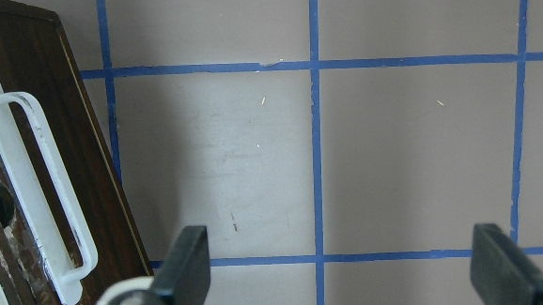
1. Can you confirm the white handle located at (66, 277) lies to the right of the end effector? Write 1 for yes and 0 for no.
0
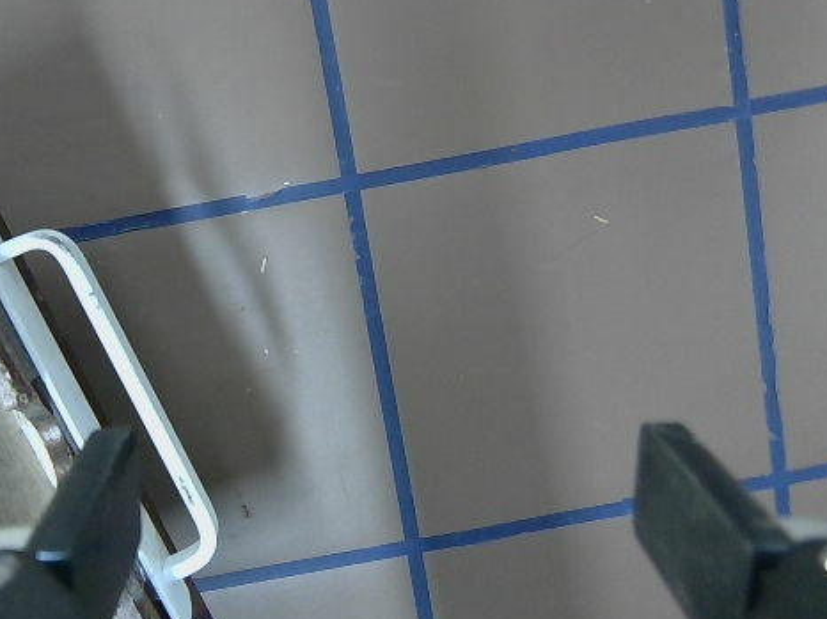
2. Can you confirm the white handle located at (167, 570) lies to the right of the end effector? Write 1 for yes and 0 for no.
0
